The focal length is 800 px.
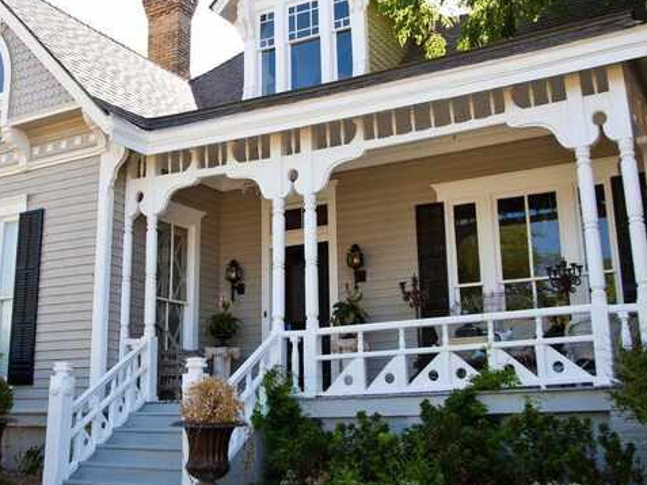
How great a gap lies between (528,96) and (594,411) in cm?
328

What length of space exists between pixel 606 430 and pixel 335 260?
16.6 feet

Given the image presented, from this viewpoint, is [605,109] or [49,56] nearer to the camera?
[605,109]

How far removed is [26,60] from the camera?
1129 cm

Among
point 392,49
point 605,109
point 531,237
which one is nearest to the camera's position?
point 605,109

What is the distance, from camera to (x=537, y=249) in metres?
10.1

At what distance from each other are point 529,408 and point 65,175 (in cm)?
697

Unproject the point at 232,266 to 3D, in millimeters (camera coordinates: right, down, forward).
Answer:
(-1380, 356, 11998)

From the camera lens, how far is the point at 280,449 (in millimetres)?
7693

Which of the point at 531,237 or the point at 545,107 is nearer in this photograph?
the point at 545,107

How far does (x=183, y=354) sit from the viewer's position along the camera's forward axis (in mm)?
10944

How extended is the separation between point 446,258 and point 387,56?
11.3ft

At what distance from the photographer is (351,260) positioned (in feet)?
36.4

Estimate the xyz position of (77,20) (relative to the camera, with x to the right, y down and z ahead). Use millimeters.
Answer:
(-4334, -3918, 13629)

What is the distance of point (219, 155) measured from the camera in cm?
1010

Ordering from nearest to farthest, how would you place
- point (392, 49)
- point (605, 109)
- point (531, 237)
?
point (605, 109), point (531, 237), point (392, 49)

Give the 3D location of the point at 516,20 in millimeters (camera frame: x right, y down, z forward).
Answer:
(2864, -3316, 11984)

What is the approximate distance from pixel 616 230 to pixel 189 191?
228 inches

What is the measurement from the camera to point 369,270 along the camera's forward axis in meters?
11.1

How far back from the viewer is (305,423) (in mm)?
7945

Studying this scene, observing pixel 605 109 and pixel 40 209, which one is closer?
pixel 605 109

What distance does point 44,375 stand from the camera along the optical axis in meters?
10.4

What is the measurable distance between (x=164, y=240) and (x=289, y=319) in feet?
7.09
